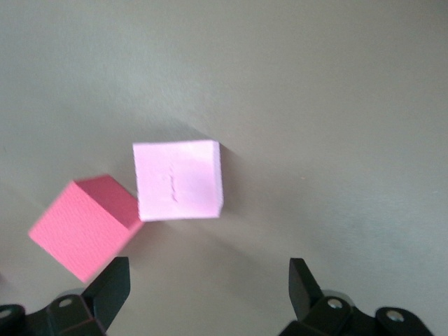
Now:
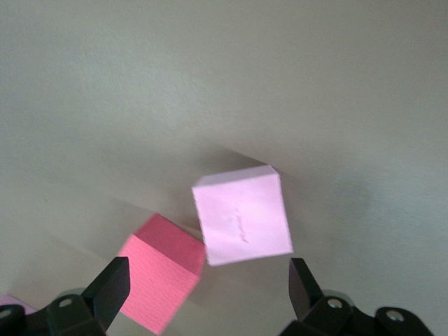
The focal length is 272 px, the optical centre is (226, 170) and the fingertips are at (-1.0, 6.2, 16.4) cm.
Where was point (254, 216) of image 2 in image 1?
[187, 178]
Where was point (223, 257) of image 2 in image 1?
[153, 213]
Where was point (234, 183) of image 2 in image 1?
[173, 145]
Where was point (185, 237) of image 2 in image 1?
[128, 197]
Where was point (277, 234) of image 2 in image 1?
[207, 199]
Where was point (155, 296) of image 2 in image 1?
[85, 243]
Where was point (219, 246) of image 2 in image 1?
[151, 203]
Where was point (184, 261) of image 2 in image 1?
[119, 215]
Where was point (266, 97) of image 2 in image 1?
[223, 78]
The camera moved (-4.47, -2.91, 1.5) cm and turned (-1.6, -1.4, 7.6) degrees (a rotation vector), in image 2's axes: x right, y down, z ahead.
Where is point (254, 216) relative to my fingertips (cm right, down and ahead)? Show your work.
Same point in image 1: (187, 178)
Lens distortion: small
With the camera's turn undone = (187, 178) rotated by (1.6, 1.4, -7.6) degrees = (195, 175)
Parallax in x = 195 - 254 = -59 px
Pixels from centre = 195 - 226 = -31 px
Depth = (focal length * move right - pixels from centre * move ahead) / parallax = (272 * (-4.47) - (-31) * 1.5) / (-59) = (-1215.84 - (-46.5)) / (-59) = -1169.34 / (-59) = 19.8 cm
Right of the camera = (x - centre x) * depth / focal length = (254 - 226) * 19.8 / 272 = 2.0 cm
Down from the camera = (y - centre y) * depth / focal length = (216 - 170) * 19.8 / 272 = 3.3 cm
Offset = (right, down, depth) - fingertips = (2.0, 3.3, 19.8) - (-1.0, 6.2, 16.4) = (3.0, -2.9, 3.4) cm
Between the fingers? no
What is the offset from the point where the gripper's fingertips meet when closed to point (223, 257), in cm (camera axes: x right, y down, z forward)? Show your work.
Same point in image 1: (153, 213)
Lens distortion: small
With the camera's turn undone = (153, 213) rotated by (1.6, 1.4, -7.6) degrees = (166, 214)
Parallax in x = 166 - 223 = -57 px
Pixels from centre = 166 - 226 = -60 px
Depth = (focal length * move right - pixels from centre * move ahead) / parallax = (272 * (-4.47) - (-60) * 1.5) / (-57) = (-1215.84 - (-90)) / (-57) = -1125.84 / (-57) = 19.8 cm
Right of the camera = (x - centre x) * depth / focal length = (223 - 226) * 19.8 / 272 = -0.2 cm
Down from the camera = (y - centre y) * depth / focal length = (257 - 170) * 19.8 / 272 = 6.3 cm
Offset = (right, down, depth) - fingertips = (-0.2, 6.3, 19.8) - (-1.0, 6.2, 16.4) = (0.8, 0.1, 3.4) cm
Between the fingers? no
